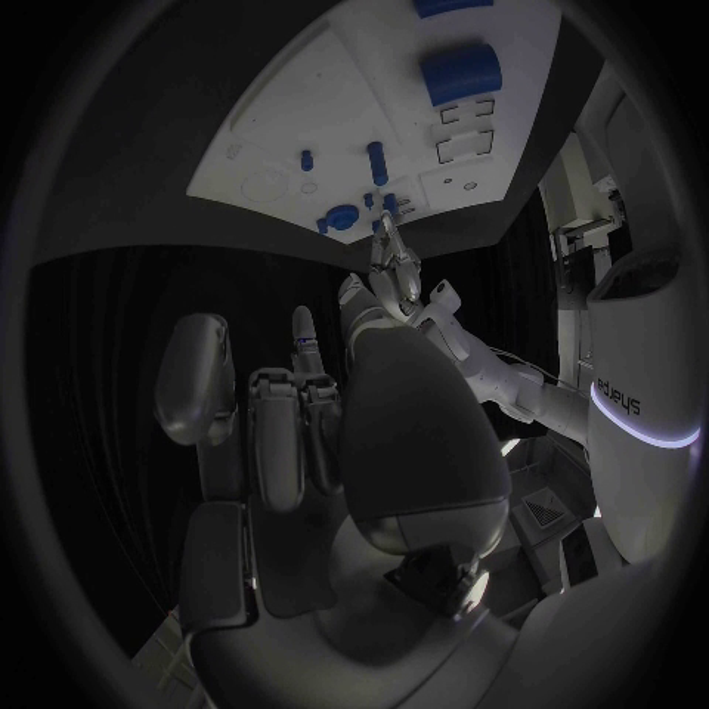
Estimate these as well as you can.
Work out how much farther pixel x=510, y=435 lies from the camera than pixel x=440, y=161 does. [centimetres] approximately 91.4 cm
Work out how much farther pixel x=415, y=207 lies from the camera than pixel x=213, y=163 does. [centimetres] approximately 18.5 cm
Work out how much farther pixel x=485, y=188 lies from the camera than pixel x=327, y=151 does. [centimetres] approximately 8.4 cm
How far is pixel x=197, y=179 from where the picture was taken? [centimetres] approximately 15.5 cm
